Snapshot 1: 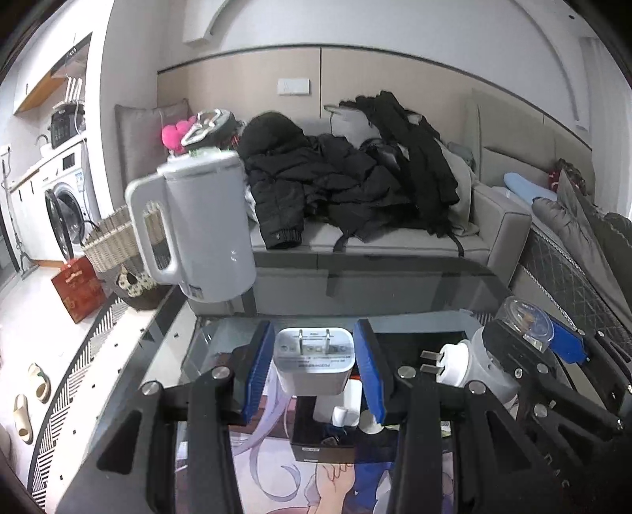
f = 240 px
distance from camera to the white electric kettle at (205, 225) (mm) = 311
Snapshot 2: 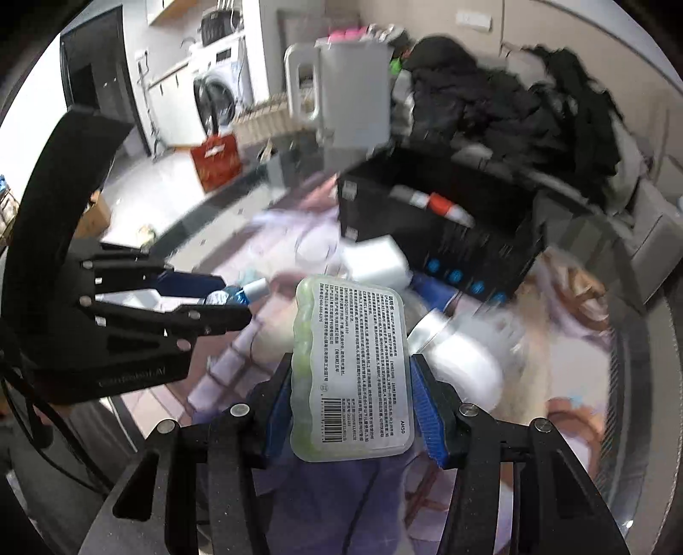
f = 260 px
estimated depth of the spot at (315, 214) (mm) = 289
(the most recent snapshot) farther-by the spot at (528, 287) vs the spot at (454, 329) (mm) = 80
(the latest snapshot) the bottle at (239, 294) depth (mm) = 151
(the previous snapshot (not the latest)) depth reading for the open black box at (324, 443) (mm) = 140
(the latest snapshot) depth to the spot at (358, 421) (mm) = 97
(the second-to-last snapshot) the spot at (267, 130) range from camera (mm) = 862
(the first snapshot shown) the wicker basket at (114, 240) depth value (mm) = 677
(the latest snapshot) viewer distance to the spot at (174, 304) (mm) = 215
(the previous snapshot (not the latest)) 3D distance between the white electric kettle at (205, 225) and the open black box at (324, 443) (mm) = 295
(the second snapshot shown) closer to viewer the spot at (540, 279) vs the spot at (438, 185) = spot at (540, 279)
